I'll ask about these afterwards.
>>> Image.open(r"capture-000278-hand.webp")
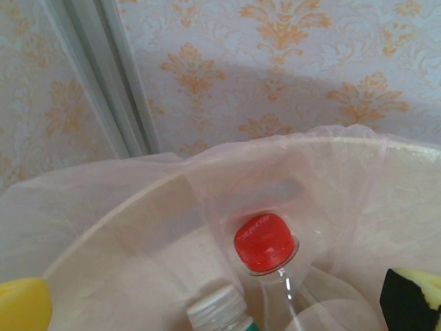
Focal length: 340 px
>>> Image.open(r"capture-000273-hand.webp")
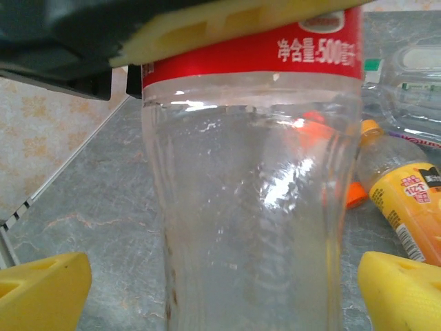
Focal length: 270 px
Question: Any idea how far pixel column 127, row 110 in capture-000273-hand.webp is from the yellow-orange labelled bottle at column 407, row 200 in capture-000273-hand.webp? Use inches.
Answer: roughly 21.9 inches

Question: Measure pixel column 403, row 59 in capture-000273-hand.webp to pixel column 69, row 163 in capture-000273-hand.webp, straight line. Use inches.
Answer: ~24.6 inches

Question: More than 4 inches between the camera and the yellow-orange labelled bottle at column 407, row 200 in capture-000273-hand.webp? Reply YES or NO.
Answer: YES.

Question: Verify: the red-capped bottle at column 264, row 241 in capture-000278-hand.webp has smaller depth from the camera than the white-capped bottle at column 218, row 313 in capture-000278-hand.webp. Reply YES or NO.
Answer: YES.

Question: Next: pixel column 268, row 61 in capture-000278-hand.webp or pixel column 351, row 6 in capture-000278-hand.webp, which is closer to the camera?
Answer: Pretty sure it's pixel column 351, row 6 in capture-000278-hand.webp.

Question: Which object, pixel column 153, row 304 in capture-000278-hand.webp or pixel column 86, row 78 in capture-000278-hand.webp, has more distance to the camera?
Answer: It would be pixel column 86, row 78 in capture-000278-hand.webp.

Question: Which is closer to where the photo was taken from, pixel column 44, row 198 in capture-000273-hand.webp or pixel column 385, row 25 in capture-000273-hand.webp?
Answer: Pixel column 385, row 25 in capture-000273-hand.webp.

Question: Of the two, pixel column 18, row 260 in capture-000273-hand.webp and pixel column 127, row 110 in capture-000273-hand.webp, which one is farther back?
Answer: I'd go with pixel column 127, row 110 in capture-000273-hand.webp.

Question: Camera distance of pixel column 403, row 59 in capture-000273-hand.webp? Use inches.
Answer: 12.9 inches or so.

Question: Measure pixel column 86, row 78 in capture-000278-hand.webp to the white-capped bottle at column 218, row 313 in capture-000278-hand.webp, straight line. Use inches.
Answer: My estimate is 8.4 inches.

